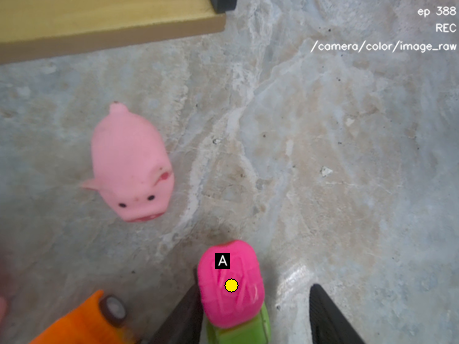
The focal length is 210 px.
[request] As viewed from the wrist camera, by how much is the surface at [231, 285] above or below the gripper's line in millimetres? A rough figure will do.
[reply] up: 17
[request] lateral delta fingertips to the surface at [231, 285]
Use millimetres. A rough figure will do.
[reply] left: 9
